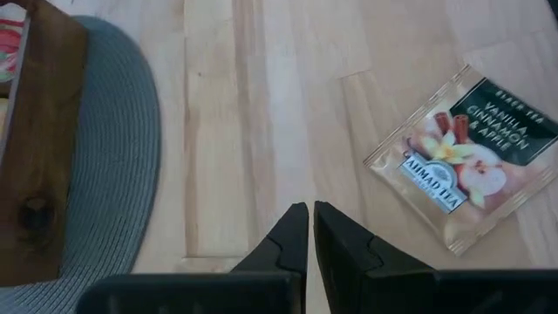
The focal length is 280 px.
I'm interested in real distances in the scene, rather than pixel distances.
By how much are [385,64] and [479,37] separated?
0.164ft

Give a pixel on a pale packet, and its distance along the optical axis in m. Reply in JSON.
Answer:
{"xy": [467, 157], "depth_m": 0.138}

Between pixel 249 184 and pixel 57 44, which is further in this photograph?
pixel 57 44

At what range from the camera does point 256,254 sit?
66mm

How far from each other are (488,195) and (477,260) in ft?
0.101

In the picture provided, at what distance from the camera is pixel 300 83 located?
0.187m

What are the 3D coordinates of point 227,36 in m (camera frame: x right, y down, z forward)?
(-0.043, -0.097, 0.220)

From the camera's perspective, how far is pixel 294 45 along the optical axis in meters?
0.196

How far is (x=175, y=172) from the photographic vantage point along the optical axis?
0.206 meters

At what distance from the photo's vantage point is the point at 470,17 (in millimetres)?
158

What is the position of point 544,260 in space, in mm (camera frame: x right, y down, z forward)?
(115, 44, 123)

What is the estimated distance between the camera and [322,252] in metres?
0.092

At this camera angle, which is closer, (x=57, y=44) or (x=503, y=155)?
(x=503, y=155)

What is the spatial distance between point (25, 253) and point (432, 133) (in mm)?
285

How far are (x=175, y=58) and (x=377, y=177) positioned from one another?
18.7 cm

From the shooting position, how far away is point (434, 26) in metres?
0.164

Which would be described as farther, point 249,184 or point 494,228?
point 249,184

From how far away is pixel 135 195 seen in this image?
214mm
